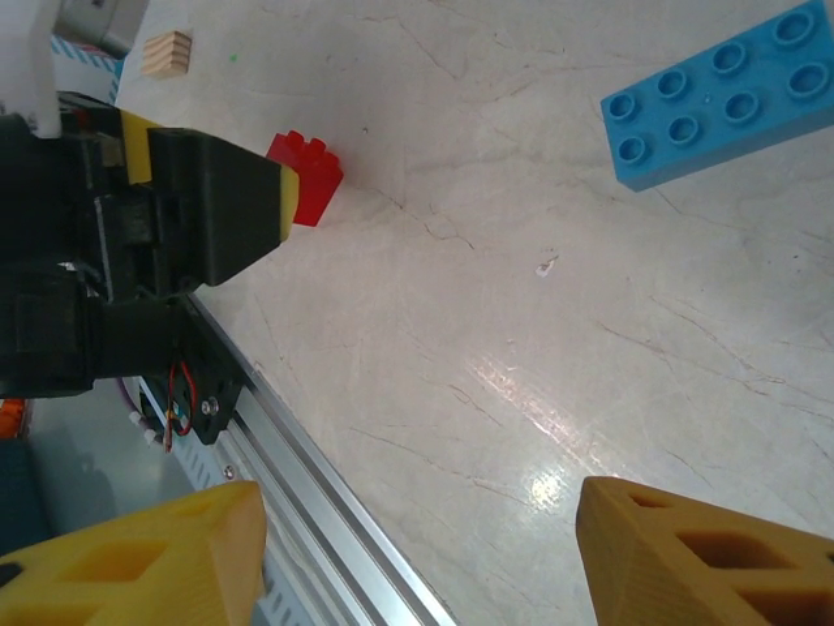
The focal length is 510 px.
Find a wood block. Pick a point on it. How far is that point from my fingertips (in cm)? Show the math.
Where the fingertips would meet: pixel (419, 507), depth ≈ 9.3 cm
Wood block: pixel (167, 52), depth ≈ 41.9 cm
Forward = object depth - fingertip depth = 41.9 - 9.3 = 32.6 cm
Right of the fingertips ≈ -20.3 cm
Down from the fingertips ≈ -25.1 cm
Distance = sqrt(forward^2 + right^2 + down^2) = sqrt(32.6^2 + (-20.3)^2 + (-25.1)^2) = 45.9 cm
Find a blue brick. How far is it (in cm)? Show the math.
Pixel: (717, 91)
Edges: (706, 50), (742, 154)
Apparent size = sqrt((742 - 706)^2 + (154 - 50)^2) = 110 px
Actual size ≈ 3.5 cm
Depth = focal length * actual size / apparent size = 510 * 3.5 / 110 = 16.2 cm
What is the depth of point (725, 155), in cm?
16.6
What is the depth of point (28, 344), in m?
0.310
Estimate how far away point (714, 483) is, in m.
0.174
